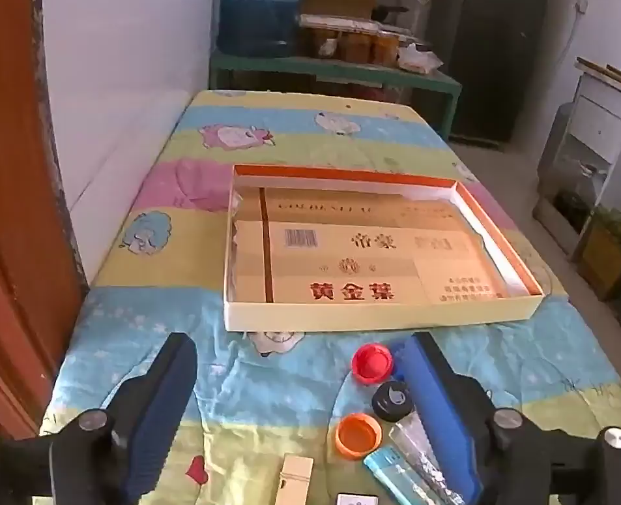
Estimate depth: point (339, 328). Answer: 12.7 in
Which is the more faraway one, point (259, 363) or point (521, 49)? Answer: point (521, 49)
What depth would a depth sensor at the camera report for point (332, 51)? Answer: 45.3 in
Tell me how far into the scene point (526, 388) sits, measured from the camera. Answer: 11.6 in
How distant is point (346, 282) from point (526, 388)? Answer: 7.6 in
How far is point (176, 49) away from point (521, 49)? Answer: 83.9 in
